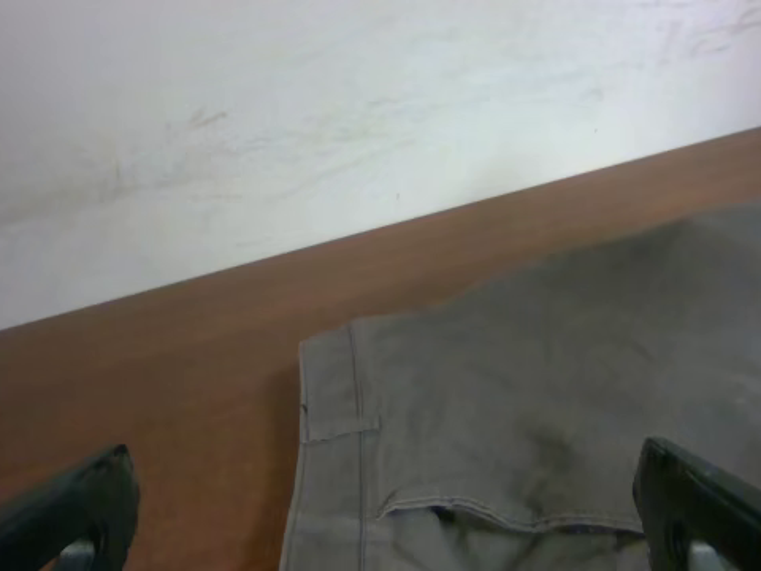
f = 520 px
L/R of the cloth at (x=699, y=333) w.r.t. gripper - Right
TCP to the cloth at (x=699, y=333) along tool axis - 20.8 cm
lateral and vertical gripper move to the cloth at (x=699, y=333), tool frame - 19.7 cm to the right / 9.7 cm down
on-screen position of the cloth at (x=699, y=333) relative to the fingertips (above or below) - Above
